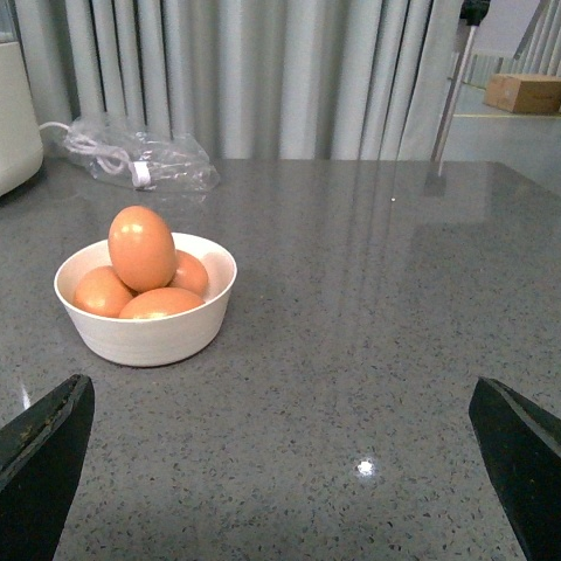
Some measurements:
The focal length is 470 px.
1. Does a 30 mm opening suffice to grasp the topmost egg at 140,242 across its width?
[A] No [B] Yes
A
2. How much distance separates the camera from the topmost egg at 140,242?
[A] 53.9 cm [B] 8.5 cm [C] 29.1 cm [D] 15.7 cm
C
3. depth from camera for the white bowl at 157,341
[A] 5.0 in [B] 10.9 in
B
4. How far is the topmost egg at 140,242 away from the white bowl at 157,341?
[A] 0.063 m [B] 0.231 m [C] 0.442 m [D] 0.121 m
A
